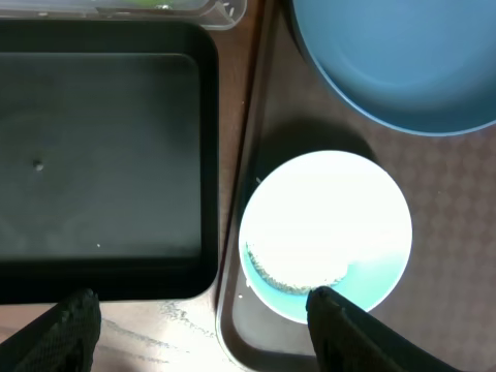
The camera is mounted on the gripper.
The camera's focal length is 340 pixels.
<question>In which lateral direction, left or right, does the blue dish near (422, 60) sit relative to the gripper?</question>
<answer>That's right.</answer>
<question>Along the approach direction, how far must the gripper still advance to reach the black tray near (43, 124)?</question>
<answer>17.8 cm ahead.</answer>
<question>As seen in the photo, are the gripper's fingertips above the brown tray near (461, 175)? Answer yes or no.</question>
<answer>No.</answer>
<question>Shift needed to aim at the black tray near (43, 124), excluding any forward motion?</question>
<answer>It needs 11.9 cm to the left and 0.3 cm up.</answer>
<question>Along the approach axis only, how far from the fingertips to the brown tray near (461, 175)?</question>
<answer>18.4 cm forward.</answer>
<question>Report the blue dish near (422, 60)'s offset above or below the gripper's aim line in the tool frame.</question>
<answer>4.6 cm up relative to the gripper axis.</answer>
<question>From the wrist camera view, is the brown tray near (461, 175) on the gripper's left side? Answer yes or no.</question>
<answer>No</answer>
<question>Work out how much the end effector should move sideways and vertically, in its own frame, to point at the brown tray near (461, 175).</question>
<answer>In gripper coordinates, pointing the fingers straight at the brown tray near (461, 175) calls for a shift of 21.8 cm to the right and 4.1 cm down.</answer>
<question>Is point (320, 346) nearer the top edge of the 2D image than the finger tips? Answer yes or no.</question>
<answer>No.</answer>
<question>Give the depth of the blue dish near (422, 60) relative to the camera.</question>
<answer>About 26.4 cm from the camera.</answer>
